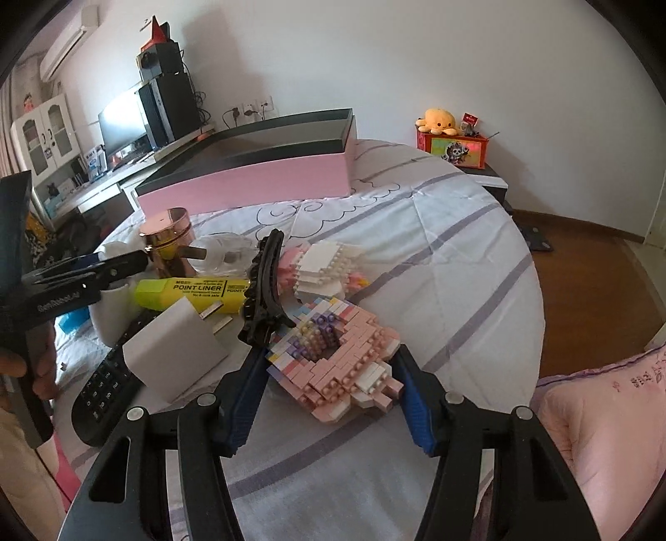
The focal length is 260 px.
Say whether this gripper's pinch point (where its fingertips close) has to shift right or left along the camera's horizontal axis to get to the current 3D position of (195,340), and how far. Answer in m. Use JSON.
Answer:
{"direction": "left", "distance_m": 0.068}

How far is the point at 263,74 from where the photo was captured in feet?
3.102

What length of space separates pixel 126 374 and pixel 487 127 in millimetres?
1586

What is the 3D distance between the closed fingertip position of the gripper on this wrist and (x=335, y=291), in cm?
3.4

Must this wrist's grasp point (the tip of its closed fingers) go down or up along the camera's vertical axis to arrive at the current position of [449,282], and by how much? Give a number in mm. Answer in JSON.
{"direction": "up", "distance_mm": 38}

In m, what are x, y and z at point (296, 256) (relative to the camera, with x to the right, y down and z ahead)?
(-0.018, -0.016, 0.148)

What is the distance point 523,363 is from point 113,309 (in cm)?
25.4

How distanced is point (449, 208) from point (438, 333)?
13.1cm

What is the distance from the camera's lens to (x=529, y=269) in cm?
14.5

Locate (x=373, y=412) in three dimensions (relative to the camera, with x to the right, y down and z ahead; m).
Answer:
(0.020, 0.055, 0.100)

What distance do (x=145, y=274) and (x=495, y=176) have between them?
4.257 ft

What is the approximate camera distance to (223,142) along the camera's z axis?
0.413m

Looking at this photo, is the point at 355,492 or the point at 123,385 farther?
the point at 123,385

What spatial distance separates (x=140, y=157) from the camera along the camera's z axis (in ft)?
2.966

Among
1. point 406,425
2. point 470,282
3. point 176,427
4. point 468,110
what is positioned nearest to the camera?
point 176,427

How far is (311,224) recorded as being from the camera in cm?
21.2

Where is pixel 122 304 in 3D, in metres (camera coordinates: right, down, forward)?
(-0.144, 0.013, 0.137)

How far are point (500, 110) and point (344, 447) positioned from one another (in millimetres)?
1565

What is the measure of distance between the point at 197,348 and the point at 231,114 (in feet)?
4.771

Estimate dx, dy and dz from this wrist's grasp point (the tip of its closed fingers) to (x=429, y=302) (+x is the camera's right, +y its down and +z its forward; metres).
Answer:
(0.056, -0.027, 0.008)

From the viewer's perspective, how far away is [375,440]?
3.58 inches

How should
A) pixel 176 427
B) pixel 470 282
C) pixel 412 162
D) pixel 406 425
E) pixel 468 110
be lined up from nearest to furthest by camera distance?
pixel 176 427 < pixel 406 425 < pixel 470 282 < pixel 412 162 < pixel 468 110

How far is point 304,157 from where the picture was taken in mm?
217

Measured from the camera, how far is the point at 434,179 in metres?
0.245

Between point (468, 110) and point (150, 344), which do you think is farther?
point (468, 110)

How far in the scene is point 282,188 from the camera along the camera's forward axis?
9.53 inches

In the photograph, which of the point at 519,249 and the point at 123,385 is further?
the point at 519,249
